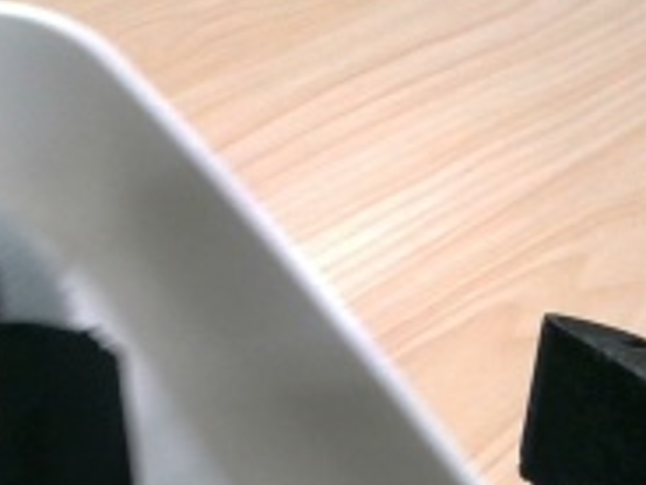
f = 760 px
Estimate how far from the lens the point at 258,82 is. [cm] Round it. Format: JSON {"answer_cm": 31}
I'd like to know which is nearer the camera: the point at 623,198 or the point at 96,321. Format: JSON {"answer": "point at 96,321"}
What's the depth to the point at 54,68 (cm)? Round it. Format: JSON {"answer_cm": 19}
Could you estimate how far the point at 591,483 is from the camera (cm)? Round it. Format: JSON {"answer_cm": 9}
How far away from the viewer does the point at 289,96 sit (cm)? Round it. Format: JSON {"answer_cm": 31}
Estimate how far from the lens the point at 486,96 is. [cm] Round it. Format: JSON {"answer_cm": 34}
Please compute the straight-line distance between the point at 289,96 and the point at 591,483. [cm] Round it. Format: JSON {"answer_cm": 24}
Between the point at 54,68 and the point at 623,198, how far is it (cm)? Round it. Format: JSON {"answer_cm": 24}
